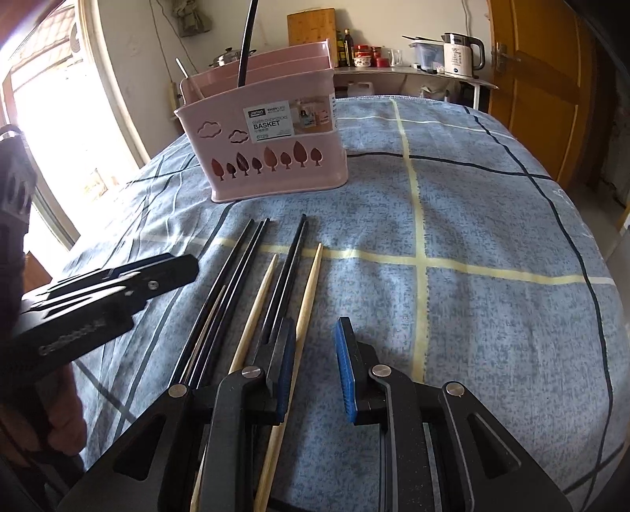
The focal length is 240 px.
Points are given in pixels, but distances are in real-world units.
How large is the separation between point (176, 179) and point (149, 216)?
0.290 feet

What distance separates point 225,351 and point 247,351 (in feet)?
0.046

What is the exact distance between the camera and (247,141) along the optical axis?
7.42 inches

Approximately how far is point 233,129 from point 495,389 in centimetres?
26.1

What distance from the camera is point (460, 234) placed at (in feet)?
0.506

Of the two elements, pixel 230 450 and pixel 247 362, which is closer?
pixel 230 450

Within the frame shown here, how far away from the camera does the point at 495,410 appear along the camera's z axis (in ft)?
0.259

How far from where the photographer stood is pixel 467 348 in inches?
4.13

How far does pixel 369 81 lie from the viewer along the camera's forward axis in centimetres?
113.3

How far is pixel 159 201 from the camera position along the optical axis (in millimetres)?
273

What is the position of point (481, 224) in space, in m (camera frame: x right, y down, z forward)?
(0.131, -0.031, 0.154)

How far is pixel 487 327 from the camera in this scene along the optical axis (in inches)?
4.28

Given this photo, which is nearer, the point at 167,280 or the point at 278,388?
the point at 278,388

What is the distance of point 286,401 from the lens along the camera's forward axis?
0.077 metres

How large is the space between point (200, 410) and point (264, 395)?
0.075ft

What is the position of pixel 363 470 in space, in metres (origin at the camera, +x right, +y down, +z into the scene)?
(0.023, 0.093, 0.078)

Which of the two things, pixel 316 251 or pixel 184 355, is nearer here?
pixel 184 355
